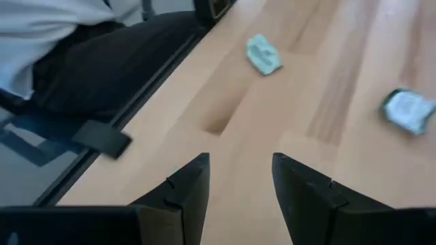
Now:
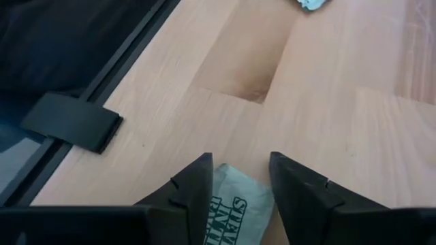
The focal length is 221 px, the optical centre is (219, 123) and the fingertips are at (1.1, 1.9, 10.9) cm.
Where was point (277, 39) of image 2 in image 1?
[237, 93]
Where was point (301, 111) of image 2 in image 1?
[242, 145]
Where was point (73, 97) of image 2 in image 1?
[104, 123]
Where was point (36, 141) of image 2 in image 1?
[75, 153]
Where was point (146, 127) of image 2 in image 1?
[146, 146]
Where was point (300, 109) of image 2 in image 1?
[241, 144]
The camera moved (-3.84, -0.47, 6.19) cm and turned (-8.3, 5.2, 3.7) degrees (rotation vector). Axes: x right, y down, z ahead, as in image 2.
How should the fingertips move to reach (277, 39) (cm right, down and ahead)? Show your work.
Match in image 1: (237, 93)
Lens distortion: small
Without the rotation = (237, 93) rotated by (8.3, -5.2, -3.7) degrees = (214, 59)
Parallax in x = 214 − 277 = -63 px
Pixels from centre = 214 − 219 = -5 px
Depth = (focal length × move right − pixels from centre × move ahead) / parallax = (221 × (-3.84) − (-5) × 6.19) / (-63) = (-848.64 − (-30.95)) / (-63) = -817.69 / (-63) = 13.0 cm
Right of the camera = (x − centre x) × depth / focal length = (277 − 219) × 13.0 / 221 = 3.4 cm
Down from the camera = (y − centre y) × depth / focal length = (39 − 123) × 13.0 / 221 = -4.9 cm
Offset = (right, down, depth) − fingertips = (3.4, -4.9, 13.0) − (1.1, 1.9, 10.9) = (2.3, -6.8, 2.1) cm
Would closing now pinch that exact spot? no
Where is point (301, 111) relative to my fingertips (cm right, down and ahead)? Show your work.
Match in image 1: (242, 145)
Lens distortion: small
Without the rotation = (242, 145) rotated by (8.3, -5.2, -3.7) degrees = (222, 112)
Parallax in x = 222 − 301 = -79 px
Pixels from centre = 222 − 219 = 3 px
Depth = (focal length × move right − pixels from centre × move ahead) / parallax = (221 × (-3.84) − 3 × 6.19) / (-79) = (-848.64 − 18.57) / (-79) = -867.21 / (-79) = 11.0 cm
Right of the camera = (x − centre x) × depth / focal length = (301 − 219) × 11.0 / 221 = 4.1 cm
Down from the camera = (y − centre y) × depth / focal length = (111 − 123) × 11.0 / 221 = -0.6 cm
Offset = (right, down, depth) − fingertips = (4.1, -0.6, 11.0) − (1.1, 1.9, 10.9) = (3.0, -2.5, 0.1) cm
Would closing now pinch that exact spot? no
